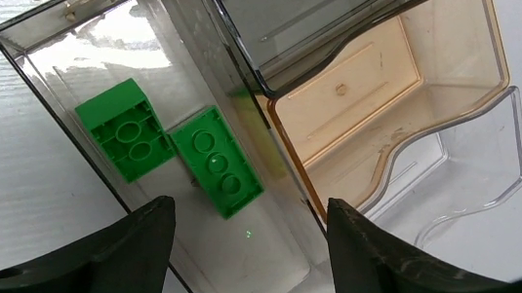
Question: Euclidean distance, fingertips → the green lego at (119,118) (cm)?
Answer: 9

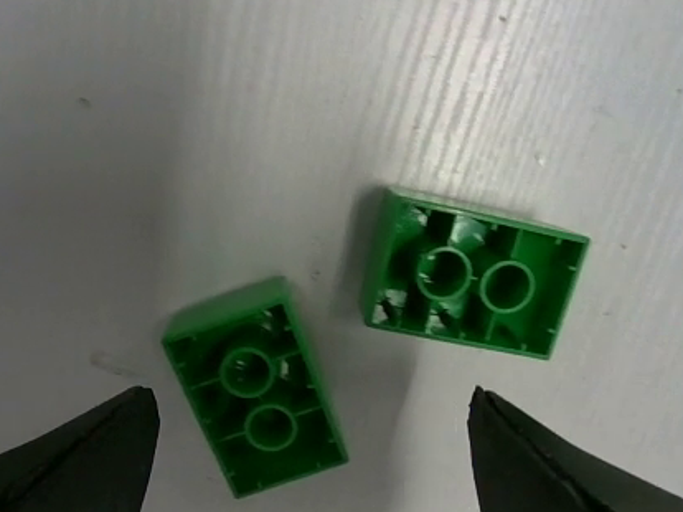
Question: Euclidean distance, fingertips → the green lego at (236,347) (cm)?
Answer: 2

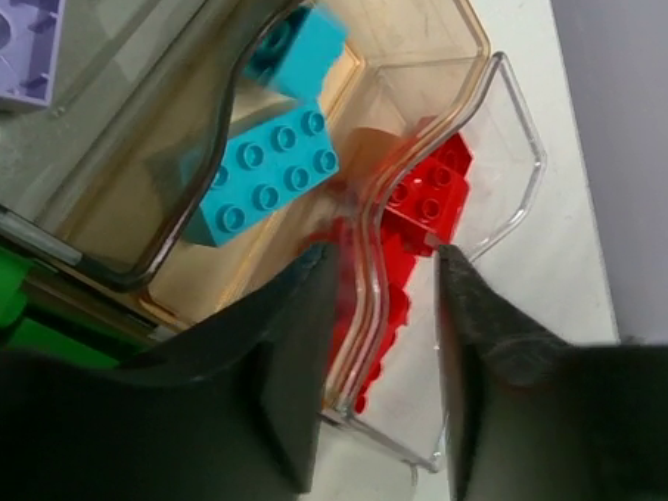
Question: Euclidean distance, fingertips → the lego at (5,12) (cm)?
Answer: 11

